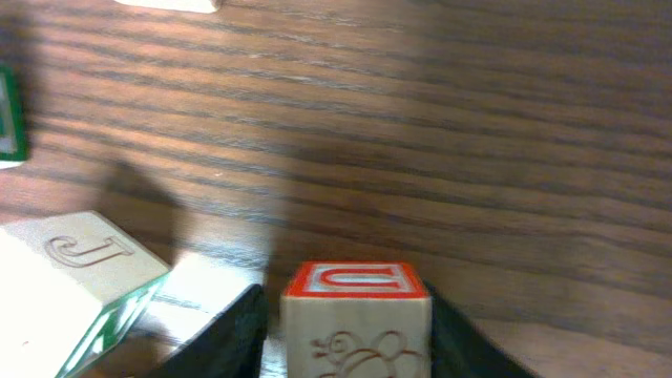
Suppose the image is rotated 180 degrees. Which of the green-edged block at (17, 141) or the white cube at (355, 303) would end up nearer the top edge?

the white cube

In a swap of the green-edged block at (17, 141) and the white cube at (355, 303), is the white cube at (355, 303)'s trip across the image toward the left or right?

left

Cutting a strip off one side of this photo to lose the white cube at (355, 303) but keep the green-edged block at (17, 141), which side should I cut, right or left?

right

